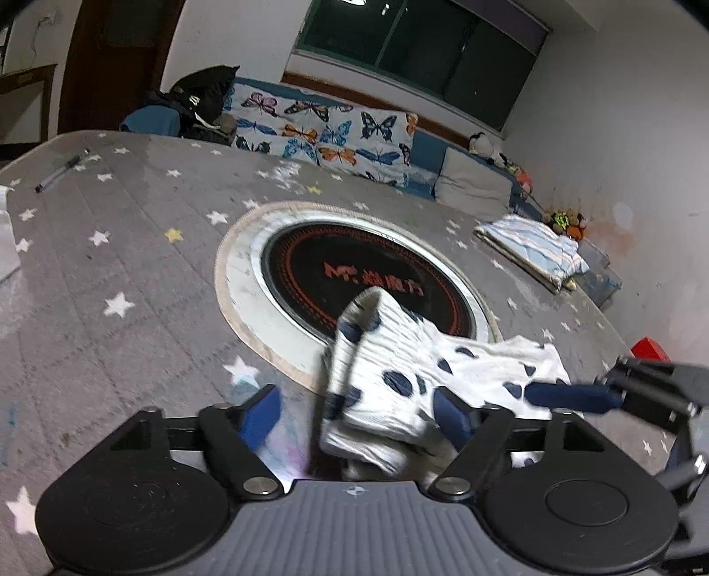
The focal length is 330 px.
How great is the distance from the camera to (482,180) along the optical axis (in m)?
1.984

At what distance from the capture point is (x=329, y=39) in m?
1.911

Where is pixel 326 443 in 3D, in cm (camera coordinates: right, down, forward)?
(-1.4, 6.0, 14.2)

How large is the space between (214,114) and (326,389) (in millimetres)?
1565

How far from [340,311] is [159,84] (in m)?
2.148

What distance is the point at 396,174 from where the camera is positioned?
1.837m

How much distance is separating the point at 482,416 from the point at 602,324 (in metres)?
0.638

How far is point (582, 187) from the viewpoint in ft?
5.906

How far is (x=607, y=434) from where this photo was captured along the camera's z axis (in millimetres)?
274

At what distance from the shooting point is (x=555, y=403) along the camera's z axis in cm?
15.8

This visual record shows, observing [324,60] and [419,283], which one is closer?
[419,283]

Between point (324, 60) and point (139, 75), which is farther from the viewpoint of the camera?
point (324, 60)

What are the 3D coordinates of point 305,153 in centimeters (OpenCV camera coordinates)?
(-27.2, -82.6, 157.4)

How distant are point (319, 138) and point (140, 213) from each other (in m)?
1.612

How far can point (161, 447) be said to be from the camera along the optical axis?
6.7cm

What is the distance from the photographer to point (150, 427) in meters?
0.076

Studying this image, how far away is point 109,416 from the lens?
13.5 cm

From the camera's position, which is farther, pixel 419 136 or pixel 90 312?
pixel 419 136

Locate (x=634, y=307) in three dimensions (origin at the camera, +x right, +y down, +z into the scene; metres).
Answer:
(1.583, -0.026, 1.402)

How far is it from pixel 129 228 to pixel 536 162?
281.9 centimetres

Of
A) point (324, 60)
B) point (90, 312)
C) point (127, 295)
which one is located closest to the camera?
point (90, 312)

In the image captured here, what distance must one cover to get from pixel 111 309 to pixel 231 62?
6.658ft

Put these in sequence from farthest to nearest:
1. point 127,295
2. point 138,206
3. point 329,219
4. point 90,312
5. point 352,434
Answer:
point 329,219 → point 138,206 → point 127,295 → point 90,312 → point 352,434
